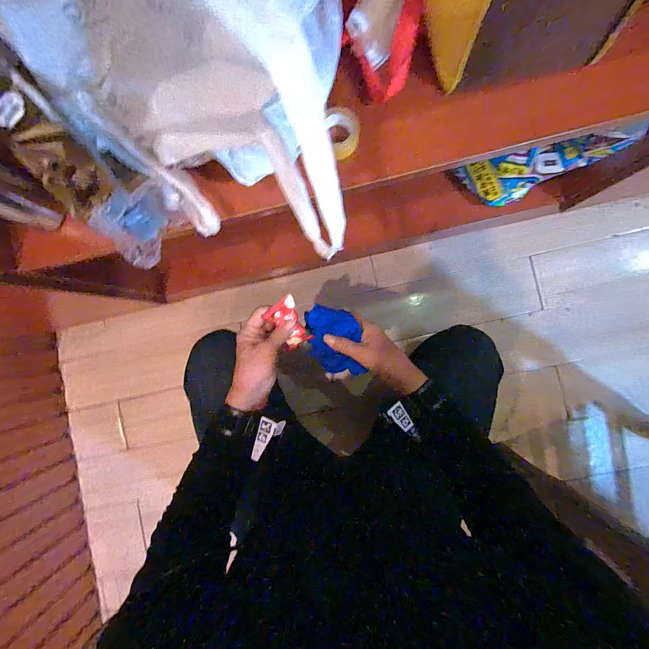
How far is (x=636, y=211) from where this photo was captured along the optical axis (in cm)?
77.9

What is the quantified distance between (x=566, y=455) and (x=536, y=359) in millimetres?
278

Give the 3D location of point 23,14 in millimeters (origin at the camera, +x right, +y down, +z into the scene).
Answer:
(-236, -243, 231)

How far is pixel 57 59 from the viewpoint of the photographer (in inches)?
10.29

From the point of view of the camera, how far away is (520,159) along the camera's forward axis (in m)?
0.58

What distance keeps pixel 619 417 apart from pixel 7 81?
1.32 m

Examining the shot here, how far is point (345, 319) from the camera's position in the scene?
45.1cm

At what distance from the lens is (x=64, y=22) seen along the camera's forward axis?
0.24m

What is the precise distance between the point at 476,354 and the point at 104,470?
3.511 feet

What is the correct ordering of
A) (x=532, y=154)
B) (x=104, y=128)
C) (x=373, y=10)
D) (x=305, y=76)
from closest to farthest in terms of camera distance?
(x=305, y=76) → (x=104, y=128) → (x=373, y=10) → (x=532, y=154)

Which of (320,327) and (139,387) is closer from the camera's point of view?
(320,327)

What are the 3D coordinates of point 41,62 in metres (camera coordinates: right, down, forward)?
(-0.248, -0.229, 0.257)

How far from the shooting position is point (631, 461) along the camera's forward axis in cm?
77.2

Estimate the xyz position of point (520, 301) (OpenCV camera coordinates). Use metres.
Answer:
(0.530, -0.062, 0.796)

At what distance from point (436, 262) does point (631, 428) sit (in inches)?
26.13

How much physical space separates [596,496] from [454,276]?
0.69 meters

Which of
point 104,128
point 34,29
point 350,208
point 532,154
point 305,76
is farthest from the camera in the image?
point 350,208

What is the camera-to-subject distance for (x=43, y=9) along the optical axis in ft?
0.76

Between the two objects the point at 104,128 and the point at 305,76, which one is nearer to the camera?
the point at 305,76

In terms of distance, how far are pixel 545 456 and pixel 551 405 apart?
0.448 feet

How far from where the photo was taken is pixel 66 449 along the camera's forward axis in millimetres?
871

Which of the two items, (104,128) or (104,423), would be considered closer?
(104,128)

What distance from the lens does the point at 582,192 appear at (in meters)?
0.64
